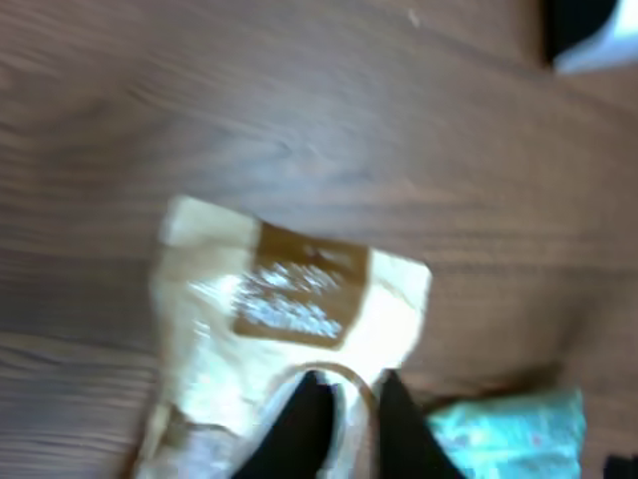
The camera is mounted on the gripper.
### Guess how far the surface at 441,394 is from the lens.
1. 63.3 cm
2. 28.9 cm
2

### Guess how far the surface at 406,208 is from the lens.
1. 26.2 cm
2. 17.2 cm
1

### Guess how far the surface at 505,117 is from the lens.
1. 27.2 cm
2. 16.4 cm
1

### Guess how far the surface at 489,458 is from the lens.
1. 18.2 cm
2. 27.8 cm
2

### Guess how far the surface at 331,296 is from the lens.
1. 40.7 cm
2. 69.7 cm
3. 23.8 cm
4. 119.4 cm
3

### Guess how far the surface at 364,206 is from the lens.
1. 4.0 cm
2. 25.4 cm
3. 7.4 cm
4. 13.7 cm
2

